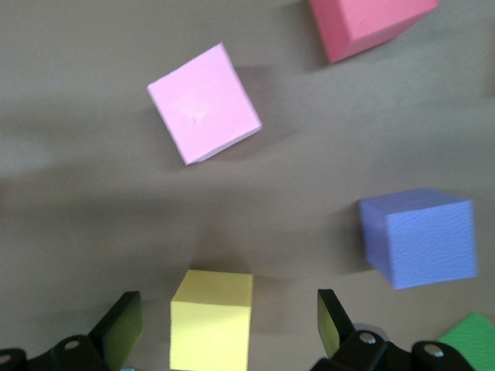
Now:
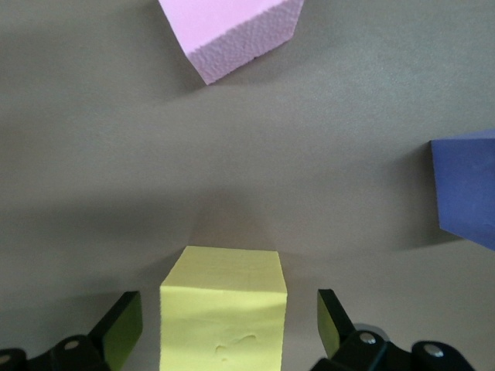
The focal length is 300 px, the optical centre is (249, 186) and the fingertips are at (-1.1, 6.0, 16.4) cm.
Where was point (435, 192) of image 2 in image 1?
[362, 235]
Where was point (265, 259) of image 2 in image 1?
[242, 280]
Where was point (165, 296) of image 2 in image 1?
[173, 308]
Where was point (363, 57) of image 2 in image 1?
[309, 143]
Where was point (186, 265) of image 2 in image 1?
[188, 285]
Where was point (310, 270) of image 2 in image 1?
[275, 287]
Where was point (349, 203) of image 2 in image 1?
[303, 241]
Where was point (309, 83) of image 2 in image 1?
[273, 160]
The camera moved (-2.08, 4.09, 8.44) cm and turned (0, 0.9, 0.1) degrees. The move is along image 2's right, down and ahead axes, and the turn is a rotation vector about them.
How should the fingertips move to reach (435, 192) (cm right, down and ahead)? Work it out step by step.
Match in image 1: (362, 235)
Lens distortion: small
Corrected for the turn = (362, 235) rotated by (0, -0.9, -0.1) degrees = (357, 235)
Shift in x = 357 − 435 = -78 px
Pixels from centre = 357 − 249 = 108 px
Depth = (focal length × move right − pixels from centre × move ahead) / shift = (300 × (-2.08) − 108 × 8.44) / (-78) = (-624 − 911.52) / (-78) = -1535.52 / (-78) = 19.7 cm
Right of the camera ≈ 12.4 cm
Down from the camera ≈ 0.4 cm
From the fingertips = (right, down, depth) − fingertips = (12.4, 0.4, 19.7) − (-1.1, 6.0, 16.4) = (13.5, -5.6, 3.3) cm
Is that point where the fingertips would close? no
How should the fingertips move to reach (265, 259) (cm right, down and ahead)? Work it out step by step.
Match in image 1: (242, 280)
Lens distortion: small
Corrected for the turn = (242, 280) rotated by (0, -0.9, -0.1) degrees = (237, 280)
Shift in x = 237 − 265 = -28 px
Pixels from centre = 237 − 249 = -12 px
Depth = (focal length × move right − pixels from centre × move ahead) / shift = (300 × (-2.08) − (-12) × 8.44) / (-28) = (-624 − (-101.28)) / (-28) = -522.72 / (-28) = 18.7 cm
Right of the camera = (x − centre x) × depth / focal length = (265 − 249) × 18.7 / 300 = 1.0 cm
Down from the camera = (y − centre y) × depth / focal length = (259 − 186) × 18.7 / 300 = 4.6 cm
From the fingertips = (right, down, depth) − fingertips = (1.0, 4.6, 18.7) − (-1.1, 6.0, 16.4) = (2.1, -1.4, 2.3) cm
Is that point where the fingertips would close? no
